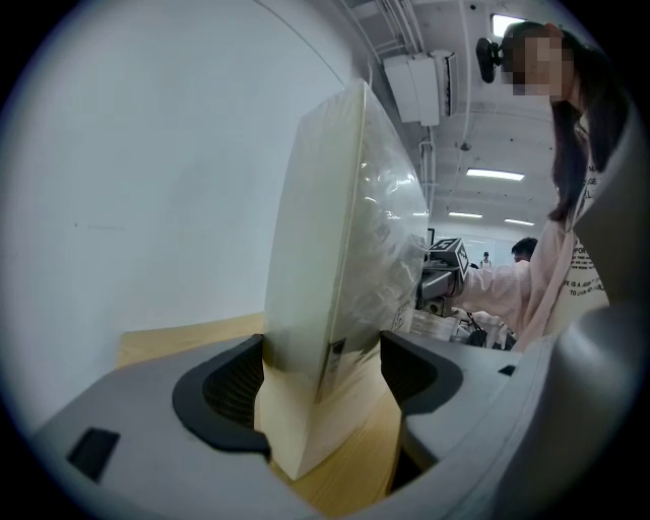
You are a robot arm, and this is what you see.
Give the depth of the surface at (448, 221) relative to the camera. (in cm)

Maybe 485.6 centimetres.

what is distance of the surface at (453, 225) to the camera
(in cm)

Somewhere near 472.6 centimetres.

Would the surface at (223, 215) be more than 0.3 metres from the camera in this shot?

Yes.

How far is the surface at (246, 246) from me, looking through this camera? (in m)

0.480 metres, roughly.

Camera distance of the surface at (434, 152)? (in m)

Depth: 2.063 metres.

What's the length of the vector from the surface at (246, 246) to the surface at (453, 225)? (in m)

Roughly 6.795 metres.

